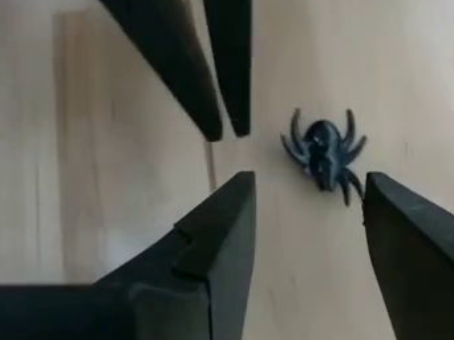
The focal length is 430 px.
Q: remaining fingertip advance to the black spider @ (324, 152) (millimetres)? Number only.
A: 28
